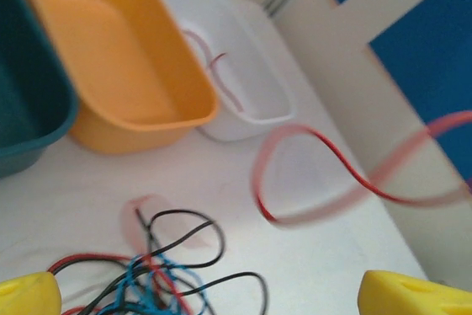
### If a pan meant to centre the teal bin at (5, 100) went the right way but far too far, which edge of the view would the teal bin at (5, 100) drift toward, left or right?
right

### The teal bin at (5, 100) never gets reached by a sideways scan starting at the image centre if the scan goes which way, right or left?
right

